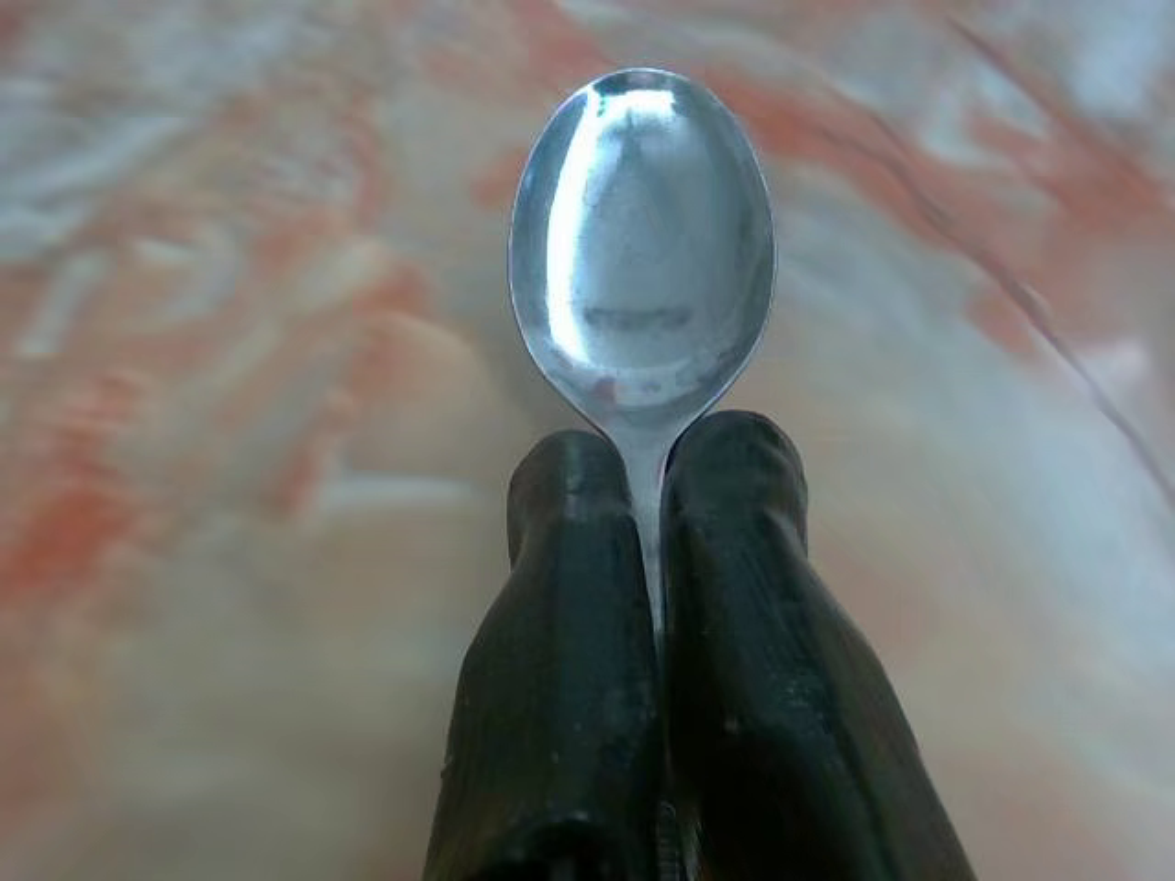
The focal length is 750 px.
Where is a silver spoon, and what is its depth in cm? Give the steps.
Position in the image: (641, 241)
Edges: (511, 294), (737, 374)
Size in pixels = sqrt((737 - 511)^2 + (374 - 294)^2) = 240 px
Physical size ≈ 3.9 cm
Distance = focal length * physical size / size in pixels = 750 * 3.9 / 240 = 12.2 cm
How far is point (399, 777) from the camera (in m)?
0.115
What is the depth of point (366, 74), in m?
0.234
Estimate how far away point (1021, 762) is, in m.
0.103
